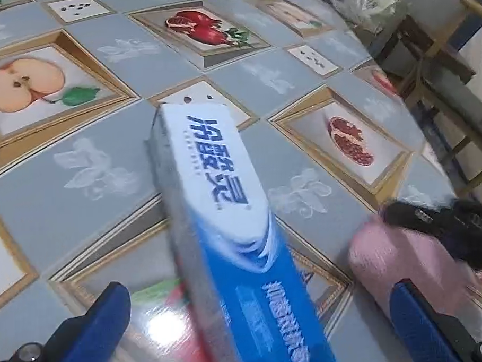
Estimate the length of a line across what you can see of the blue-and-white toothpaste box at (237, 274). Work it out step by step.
Physical size ≈ 5.5 cm
Edge pixels: (189, 294), (289, 253)
Size in the image = √((289 − 189)² + (294 − 253)²) = 108 px
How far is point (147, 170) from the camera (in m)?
0.20
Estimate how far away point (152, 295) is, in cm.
15.9
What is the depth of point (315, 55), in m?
0.41
